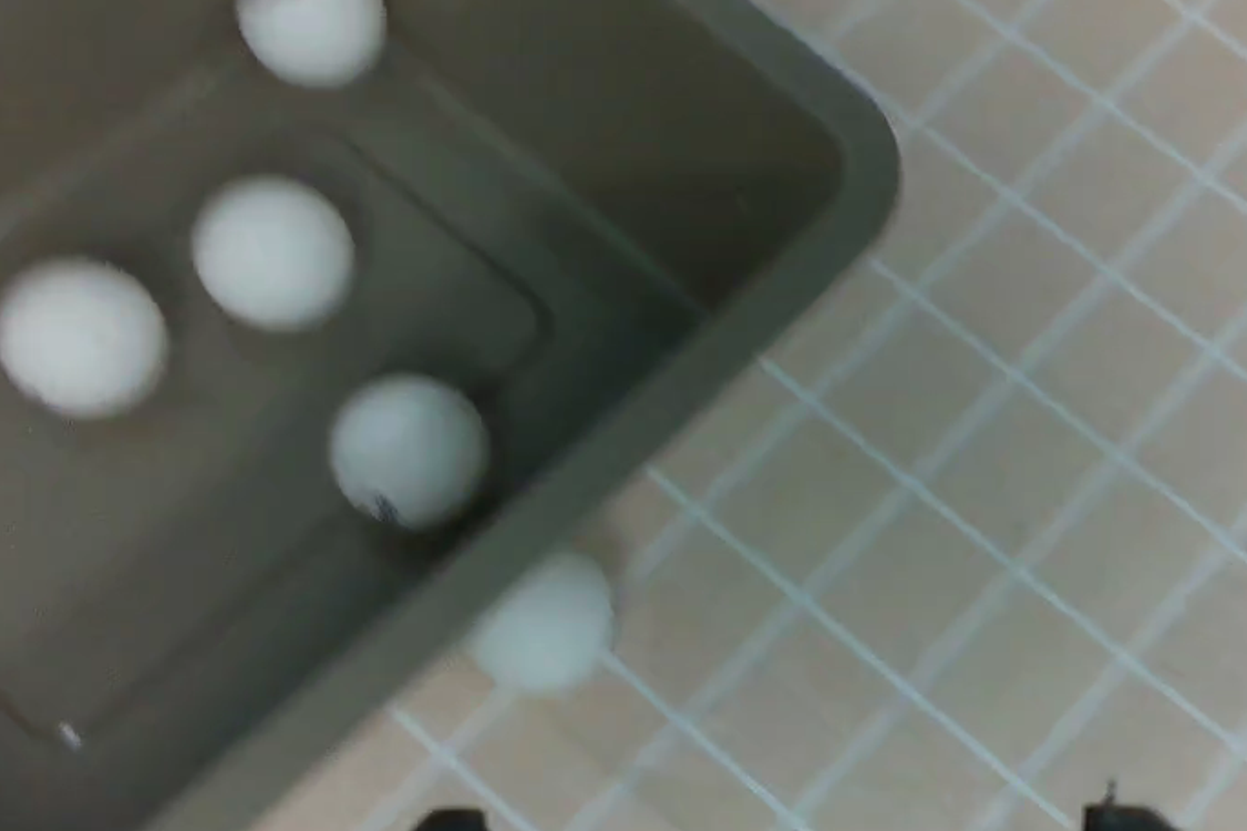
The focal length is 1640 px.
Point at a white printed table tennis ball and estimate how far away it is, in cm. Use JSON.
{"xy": [79, 321], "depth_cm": 41.3}
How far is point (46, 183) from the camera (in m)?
0.459
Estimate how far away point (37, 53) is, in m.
0.429
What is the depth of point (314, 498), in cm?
43.6
